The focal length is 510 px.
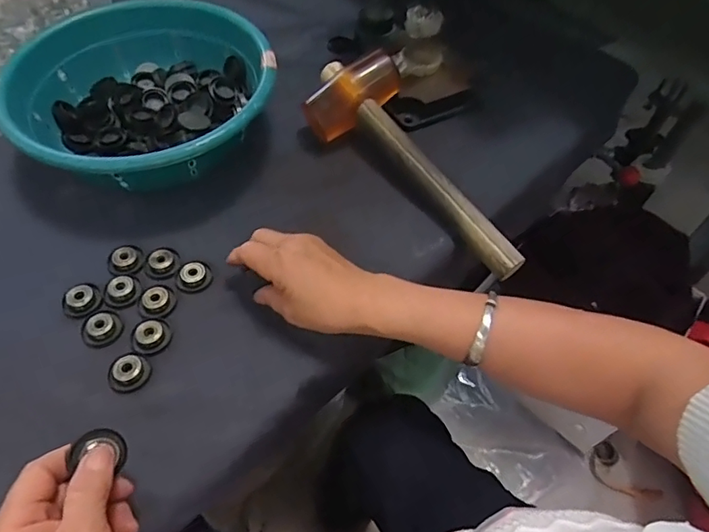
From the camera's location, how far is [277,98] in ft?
2.00

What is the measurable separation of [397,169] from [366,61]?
123 millimetres

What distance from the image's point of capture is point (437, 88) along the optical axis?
0.61m

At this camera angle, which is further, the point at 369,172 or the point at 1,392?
the point at 369,172

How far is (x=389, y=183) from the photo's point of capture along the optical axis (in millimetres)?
539

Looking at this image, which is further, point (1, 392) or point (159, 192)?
point (159, 192)

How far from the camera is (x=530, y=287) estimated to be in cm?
80.2

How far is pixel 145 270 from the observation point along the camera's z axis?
1.532 feet

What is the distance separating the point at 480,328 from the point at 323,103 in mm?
304

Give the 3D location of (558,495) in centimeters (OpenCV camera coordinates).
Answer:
(32.3, 36.5, 80.9)

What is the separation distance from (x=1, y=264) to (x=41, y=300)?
72mm

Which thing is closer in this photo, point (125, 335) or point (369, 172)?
point (125, 335)

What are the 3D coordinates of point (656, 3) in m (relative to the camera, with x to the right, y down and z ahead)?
(0.374, -0.326, 0.631)

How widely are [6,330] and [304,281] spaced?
0.27 m

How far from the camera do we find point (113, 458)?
0.999ft

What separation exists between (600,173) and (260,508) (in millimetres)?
1047

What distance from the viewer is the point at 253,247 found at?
0.41 meters

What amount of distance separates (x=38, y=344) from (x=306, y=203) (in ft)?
0.90

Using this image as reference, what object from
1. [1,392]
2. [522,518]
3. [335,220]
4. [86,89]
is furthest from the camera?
[86,89]

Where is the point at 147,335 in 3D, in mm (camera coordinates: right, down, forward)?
(-171, 57, 422)

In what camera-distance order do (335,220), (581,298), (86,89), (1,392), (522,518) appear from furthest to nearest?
1. (581,298)
2. (86,89)
3. (335,220)
4. (1,392)
5. (522,518)

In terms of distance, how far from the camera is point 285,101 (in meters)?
0.61

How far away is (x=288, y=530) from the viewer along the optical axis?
0.79m
